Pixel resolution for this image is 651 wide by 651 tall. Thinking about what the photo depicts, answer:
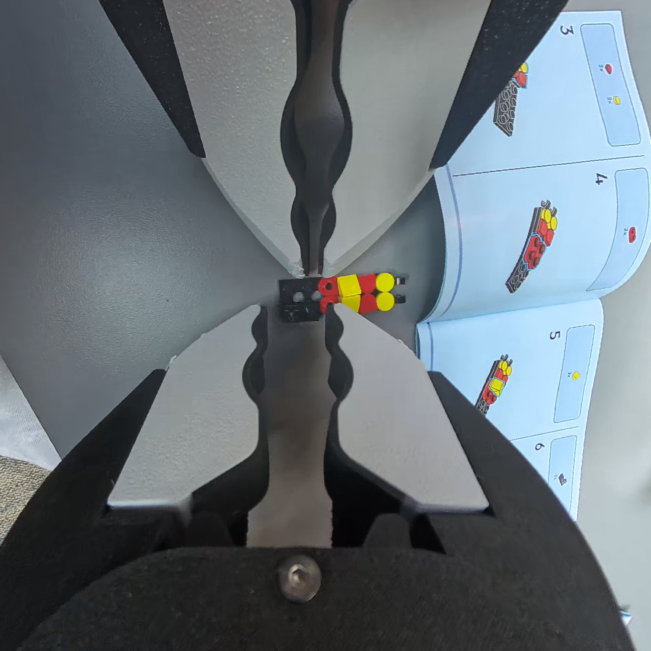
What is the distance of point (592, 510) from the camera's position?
8.81 inches

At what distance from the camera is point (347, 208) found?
0.333ft

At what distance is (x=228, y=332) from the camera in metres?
0.106

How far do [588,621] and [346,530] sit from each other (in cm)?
14.1

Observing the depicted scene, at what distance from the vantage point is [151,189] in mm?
126

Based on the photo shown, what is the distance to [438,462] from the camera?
2.81 inches

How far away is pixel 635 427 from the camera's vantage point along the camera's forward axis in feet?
0.721

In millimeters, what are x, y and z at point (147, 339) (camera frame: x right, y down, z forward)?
(-72, 5, 135)

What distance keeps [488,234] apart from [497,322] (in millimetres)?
52

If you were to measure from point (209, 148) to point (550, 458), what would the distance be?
0.754 ft

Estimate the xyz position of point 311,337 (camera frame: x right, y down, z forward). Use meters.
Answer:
(-0.007, 0.005, 0.154)

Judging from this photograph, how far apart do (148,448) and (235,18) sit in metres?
0.088

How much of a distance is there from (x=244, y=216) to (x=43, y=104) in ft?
0.266

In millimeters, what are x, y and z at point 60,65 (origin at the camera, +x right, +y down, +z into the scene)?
(-89, -87, 112)

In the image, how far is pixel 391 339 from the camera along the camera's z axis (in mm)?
108

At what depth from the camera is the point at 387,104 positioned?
81mm

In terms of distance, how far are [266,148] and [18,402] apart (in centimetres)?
24.4

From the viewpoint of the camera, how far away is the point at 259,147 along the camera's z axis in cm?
8.9
